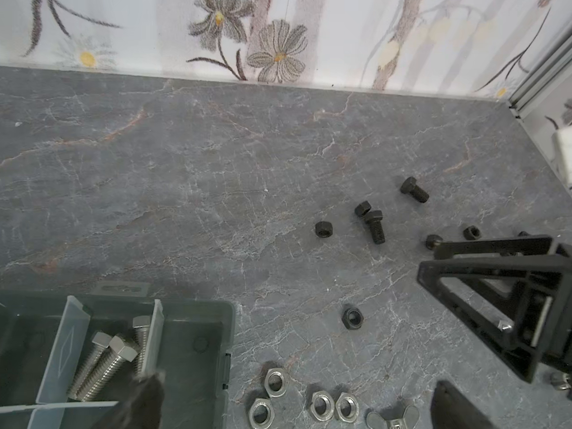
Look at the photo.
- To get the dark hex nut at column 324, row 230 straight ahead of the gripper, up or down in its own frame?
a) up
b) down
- b)
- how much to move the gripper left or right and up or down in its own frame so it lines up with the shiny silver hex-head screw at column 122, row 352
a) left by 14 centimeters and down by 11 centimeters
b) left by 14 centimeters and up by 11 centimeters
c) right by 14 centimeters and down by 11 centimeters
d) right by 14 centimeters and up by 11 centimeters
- a)
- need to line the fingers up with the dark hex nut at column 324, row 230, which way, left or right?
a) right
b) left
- a)
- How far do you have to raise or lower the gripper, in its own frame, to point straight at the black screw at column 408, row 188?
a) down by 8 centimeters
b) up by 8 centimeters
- a)
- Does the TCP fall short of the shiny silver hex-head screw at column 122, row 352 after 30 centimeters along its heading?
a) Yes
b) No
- b)
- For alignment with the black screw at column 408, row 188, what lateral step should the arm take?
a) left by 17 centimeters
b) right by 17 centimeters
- b)
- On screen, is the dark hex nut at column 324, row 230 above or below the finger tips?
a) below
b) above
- b)
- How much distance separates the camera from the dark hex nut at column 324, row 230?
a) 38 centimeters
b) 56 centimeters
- a)
